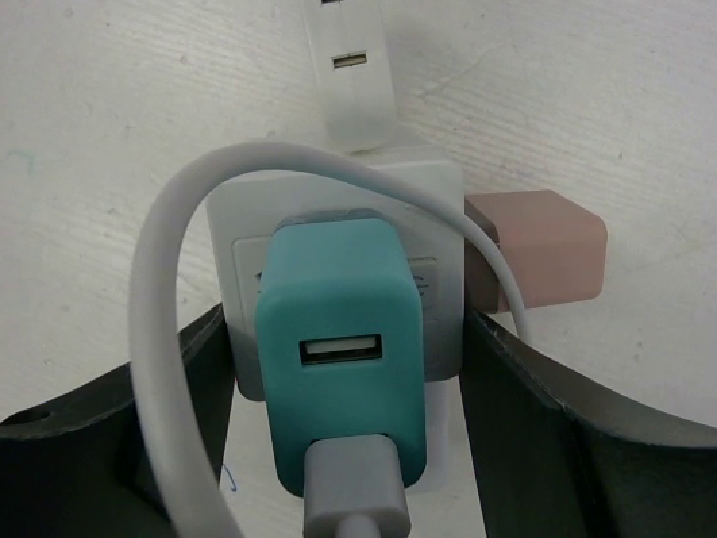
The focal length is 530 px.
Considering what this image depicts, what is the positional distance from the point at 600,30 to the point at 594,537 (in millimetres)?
172

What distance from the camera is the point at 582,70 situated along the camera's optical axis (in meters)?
0.183

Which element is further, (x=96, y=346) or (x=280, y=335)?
(x=96, y=346)

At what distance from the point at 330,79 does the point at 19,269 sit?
7.03 inches

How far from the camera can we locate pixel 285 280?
96 mm

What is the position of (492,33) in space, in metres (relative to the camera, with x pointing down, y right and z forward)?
(-0.084, 0.047, 0.186)

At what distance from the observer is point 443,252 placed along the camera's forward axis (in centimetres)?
12.6

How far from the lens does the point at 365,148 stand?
124mm

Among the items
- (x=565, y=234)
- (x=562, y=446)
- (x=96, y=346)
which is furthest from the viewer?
(x=96, y=346)

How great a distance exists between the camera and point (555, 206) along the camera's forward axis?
0.548 ft

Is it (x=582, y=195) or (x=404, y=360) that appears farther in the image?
(x=582, y=195)

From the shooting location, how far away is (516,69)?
7.33 inches

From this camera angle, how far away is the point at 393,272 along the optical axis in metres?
0.097

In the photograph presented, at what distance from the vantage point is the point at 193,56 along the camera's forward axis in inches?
7.89

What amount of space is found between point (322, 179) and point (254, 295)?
0.031 m

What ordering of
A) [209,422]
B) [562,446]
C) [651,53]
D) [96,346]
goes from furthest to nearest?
[96,346], [651,53], [209,422], [562,446]

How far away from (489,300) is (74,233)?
0.169 metres

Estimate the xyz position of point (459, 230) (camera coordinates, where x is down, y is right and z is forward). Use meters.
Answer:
(-0.009, 0.024, 0.125)

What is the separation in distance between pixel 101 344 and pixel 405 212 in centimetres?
16.0

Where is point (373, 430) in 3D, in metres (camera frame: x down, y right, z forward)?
(0.031, 0.003, 0.102)

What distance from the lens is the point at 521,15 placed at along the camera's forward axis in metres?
0.184

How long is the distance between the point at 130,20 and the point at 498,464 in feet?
0.665

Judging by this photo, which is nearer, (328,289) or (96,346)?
(328,289)
